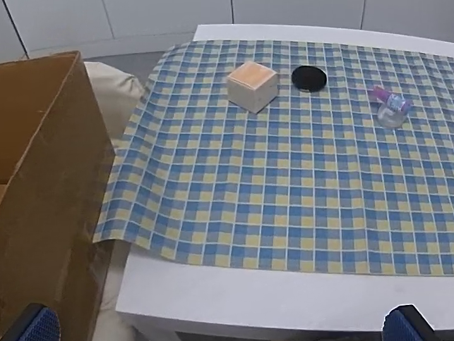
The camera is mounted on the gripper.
> need width of the tan cube at column 252, row 85
Tell me briefly.
7.4 cm
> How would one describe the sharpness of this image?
Slightly soft, low resolution
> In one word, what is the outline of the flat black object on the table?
Round
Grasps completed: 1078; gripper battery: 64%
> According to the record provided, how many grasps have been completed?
A total of 1078 grasps have been completed.
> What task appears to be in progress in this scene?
Tabletop object manipulation
